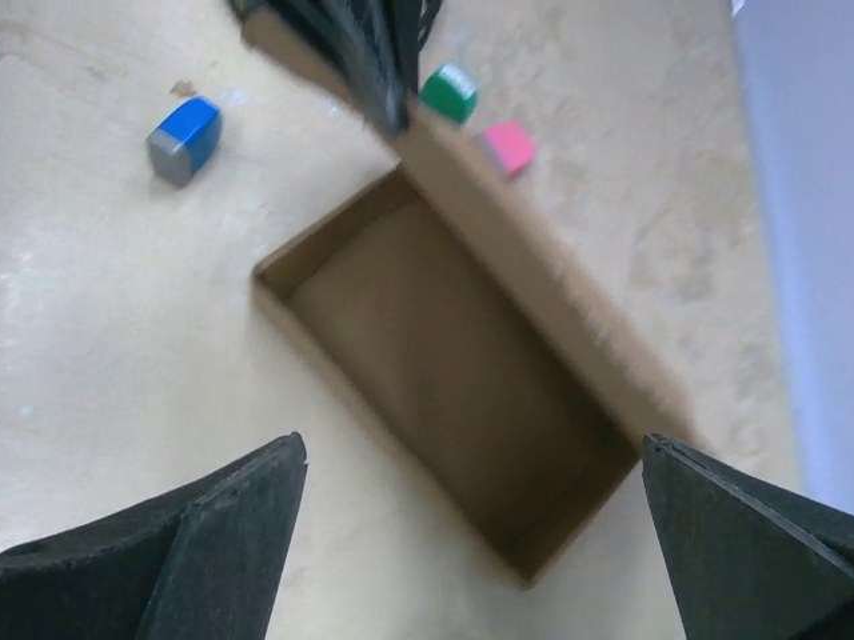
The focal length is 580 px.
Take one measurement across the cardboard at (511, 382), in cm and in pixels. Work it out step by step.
Actual span ≈ 27.0 cm
Endpoints: (347, 203), (611, 491)
Span in the image = √((611 − 347)² + (491 − 203)²) = 391 px
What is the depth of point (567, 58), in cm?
57.3
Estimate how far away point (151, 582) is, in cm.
7.7
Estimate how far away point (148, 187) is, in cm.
38.9
